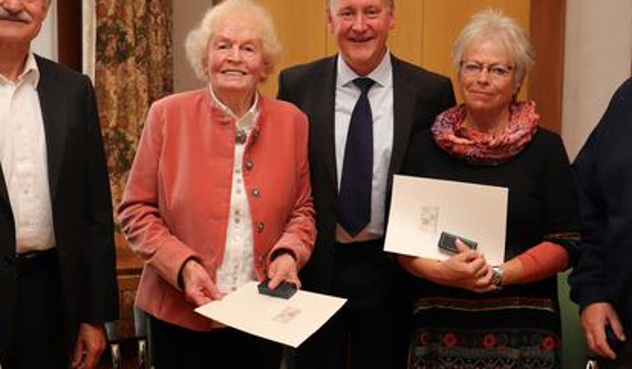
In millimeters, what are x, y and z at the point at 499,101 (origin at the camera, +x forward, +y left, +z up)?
(2066, -495, 223)

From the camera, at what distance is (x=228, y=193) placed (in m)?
2.05

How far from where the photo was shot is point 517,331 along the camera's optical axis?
203cm

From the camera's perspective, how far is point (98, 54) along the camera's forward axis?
4025 millimetres

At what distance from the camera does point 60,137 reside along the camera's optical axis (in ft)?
6.39

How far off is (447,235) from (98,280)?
92 centimetres

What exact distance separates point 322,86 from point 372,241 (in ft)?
1.62

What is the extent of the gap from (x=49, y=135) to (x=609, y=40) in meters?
2.52

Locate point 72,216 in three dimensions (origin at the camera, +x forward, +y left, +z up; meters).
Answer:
(1.96, 0.60, -0.08)

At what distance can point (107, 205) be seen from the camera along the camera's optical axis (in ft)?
6.98

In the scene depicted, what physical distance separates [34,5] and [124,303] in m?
2.39

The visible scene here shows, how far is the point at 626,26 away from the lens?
133 inches

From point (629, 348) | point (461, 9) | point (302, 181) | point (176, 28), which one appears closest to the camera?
point (629, 348)

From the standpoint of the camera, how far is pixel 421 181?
202 centimetres

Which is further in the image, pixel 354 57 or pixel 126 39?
pixel 126 39

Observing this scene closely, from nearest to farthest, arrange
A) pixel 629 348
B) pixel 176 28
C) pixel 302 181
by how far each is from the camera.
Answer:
pixel 629 348 → pixel 302 181 → pixel 176 28

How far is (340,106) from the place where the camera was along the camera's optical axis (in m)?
2.34

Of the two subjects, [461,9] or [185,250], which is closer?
[185,250]

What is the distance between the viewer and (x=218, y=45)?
2103 millimetres

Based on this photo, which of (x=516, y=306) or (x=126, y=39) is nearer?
(x=516, y=306)

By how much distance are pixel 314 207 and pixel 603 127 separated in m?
0.82

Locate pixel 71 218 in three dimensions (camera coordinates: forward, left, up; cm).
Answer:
(196, 61, -8)

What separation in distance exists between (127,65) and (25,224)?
7.73ft
